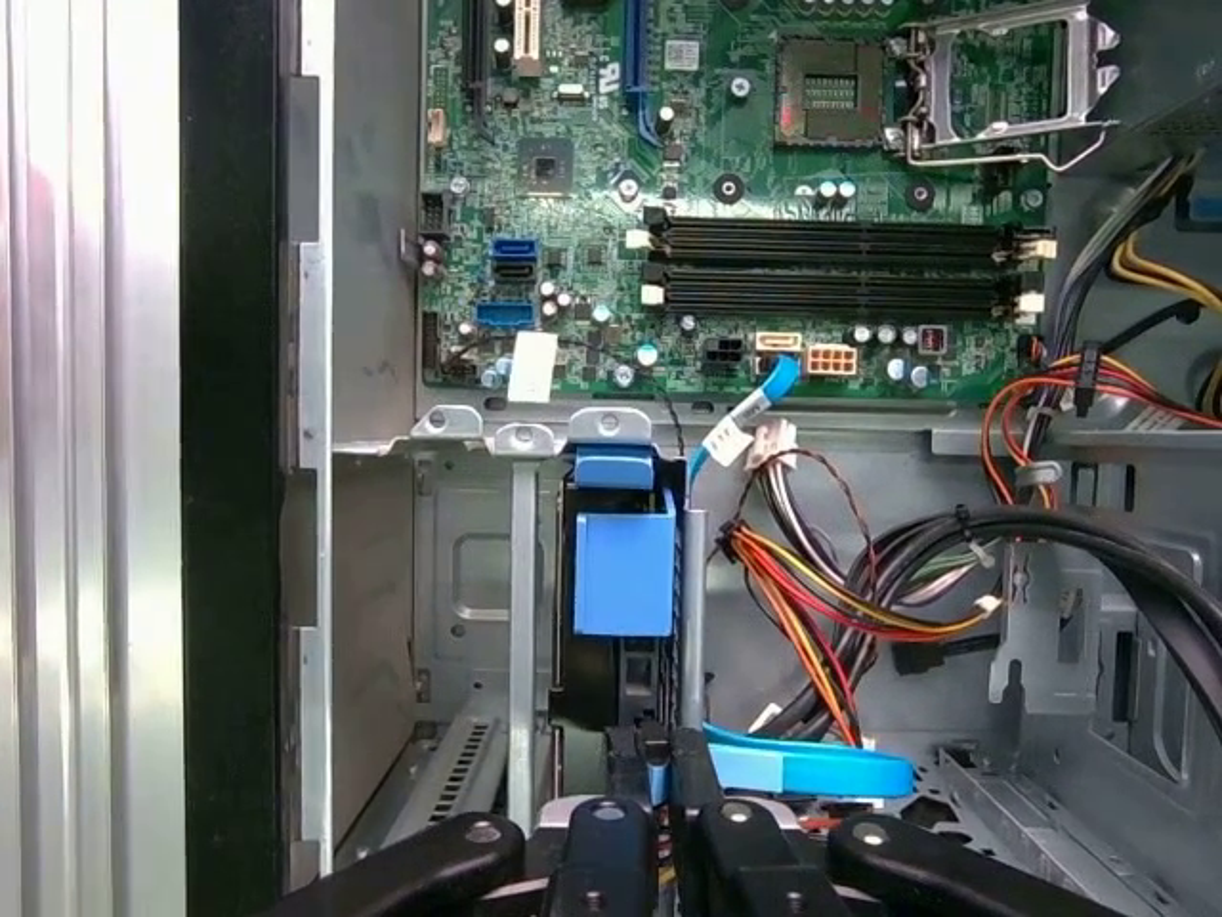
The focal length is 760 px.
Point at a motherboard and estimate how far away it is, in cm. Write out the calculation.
Pixel: (673, 186)
Endpoints: (421, 202), (1043, 202)
Apparent span = 1043 − 421 = 622 px
True span ≈ 24.3 cm
Depth = focal length × true span / apparent span = 760 × 24.3 / 622 = 29.7 cm
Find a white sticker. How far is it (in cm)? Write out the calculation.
Pixel: (537, 348)
Endpoints: (527, 402), (538, 332)
Apparent span = √((538 − 527)² + (402 − 332)²) = 71 px
True span ≈ 2.4 cm
Depth = focal length × true span / apparent span = 760 × 2.4 / 71 = 25.7 cm
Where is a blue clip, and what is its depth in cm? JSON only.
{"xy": [766, 765], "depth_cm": 16.9}
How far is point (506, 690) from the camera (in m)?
0.319
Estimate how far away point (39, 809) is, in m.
0.328
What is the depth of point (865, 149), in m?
0.293
